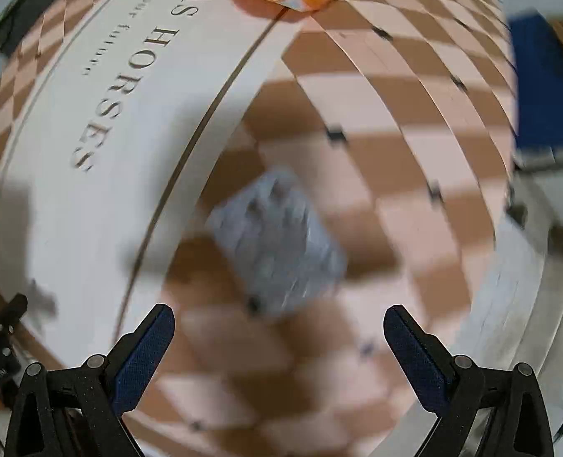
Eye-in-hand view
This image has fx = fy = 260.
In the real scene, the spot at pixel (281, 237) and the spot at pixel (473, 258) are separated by 18 cm, point to point.
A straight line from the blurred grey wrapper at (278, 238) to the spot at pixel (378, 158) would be 10 cm long.
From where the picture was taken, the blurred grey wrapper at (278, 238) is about 19 cm away.
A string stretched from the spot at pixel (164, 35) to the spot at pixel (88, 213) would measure 19 cm.
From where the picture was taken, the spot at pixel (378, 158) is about 19 cm away.
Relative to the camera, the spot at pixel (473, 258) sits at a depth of 19 cm.
